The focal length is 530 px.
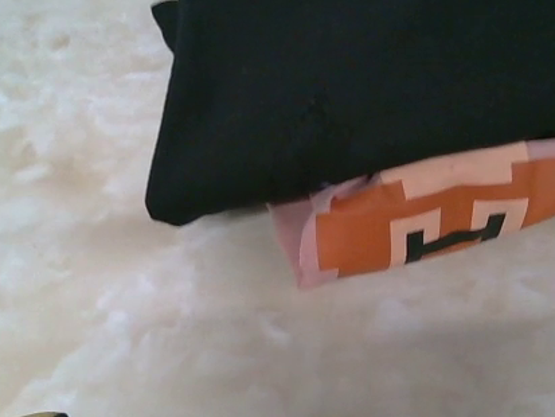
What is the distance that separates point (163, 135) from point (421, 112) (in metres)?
0.107

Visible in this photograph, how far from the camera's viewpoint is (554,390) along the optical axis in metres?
0.183

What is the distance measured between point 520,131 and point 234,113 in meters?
0.105

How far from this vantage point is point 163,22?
0.317 m

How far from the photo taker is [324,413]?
18.7 centimetres

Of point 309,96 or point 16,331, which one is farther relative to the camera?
point 16,331

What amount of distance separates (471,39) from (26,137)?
0.244 metres

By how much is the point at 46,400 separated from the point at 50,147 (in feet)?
0.496

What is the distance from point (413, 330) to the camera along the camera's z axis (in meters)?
0.206

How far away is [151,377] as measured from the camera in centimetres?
20.4

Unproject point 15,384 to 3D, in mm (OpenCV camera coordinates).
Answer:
(-99, 67, 207)

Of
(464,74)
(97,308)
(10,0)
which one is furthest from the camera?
(10,0)

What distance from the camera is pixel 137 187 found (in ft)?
0.906

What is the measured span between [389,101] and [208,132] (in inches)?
2.82

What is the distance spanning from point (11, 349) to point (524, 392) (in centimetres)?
20.1

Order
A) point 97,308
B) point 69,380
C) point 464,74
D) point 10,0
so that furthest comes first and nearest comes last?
1. point 10,0
2. point 97,308
3. point 69,380
4. point 464,74

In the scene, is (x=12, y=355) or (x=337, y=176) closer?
(x=337, y=176)

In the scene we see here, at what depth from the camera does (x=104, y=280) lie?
0.238 m

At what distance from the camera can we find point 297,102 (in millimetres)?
197

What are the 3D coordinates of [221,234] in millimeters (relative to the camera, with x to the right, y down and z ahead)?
(-26, 12, 250)

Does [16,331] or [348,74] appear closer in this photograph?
[348,74]

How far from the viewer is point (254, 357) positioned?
0.205 meters

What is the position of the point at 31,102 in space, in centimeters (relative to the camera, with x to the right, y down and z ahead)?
(-14.5, -6.2, 33.4)
